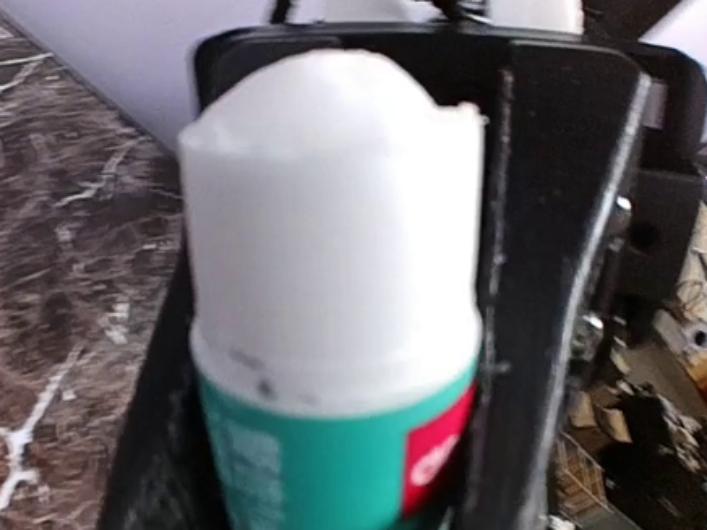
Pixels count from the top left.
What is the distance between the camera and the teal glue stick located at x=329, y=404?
~4.4 centimeters

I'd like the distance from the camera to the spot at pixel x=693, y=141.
~9.1 centimeters

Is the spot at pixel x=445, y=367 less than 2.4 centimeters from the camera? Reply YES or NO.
NO

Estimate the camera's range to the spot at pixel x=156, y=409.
~5.2 centimeters

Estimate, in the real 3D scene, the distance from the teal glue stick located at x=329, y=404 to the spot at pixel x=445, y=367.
~1.0 centimeters

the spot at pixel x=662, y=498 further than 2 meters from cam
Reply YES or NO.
YES

